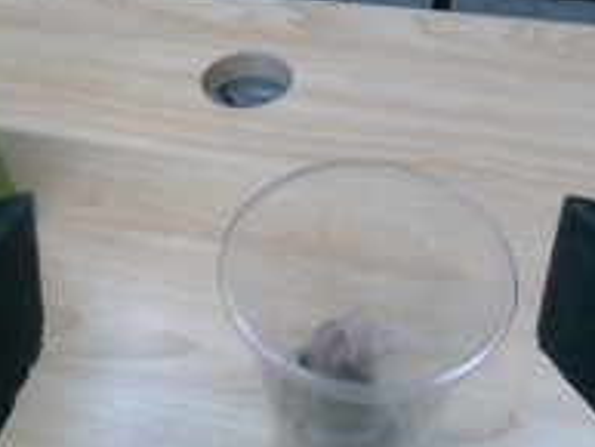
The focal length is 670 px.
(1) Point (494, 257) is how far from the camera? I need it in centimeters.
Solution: About 17 cm
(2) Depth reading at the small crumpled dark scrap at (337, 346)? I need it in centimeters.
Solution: About 21 cm
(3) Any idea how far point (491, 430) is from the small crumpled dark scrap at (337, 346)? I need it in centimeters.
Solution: About 7 cm
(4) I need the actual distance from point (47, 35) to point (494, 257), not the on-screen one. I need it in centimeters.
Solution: About 33 cm
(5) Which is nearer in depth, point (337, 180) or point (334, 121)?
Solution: Point (337, 180)
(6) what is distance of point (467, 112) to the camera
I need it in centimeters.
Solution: About 34 cm
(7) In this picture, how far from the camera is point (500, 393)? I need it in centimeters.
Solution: About 24 cm
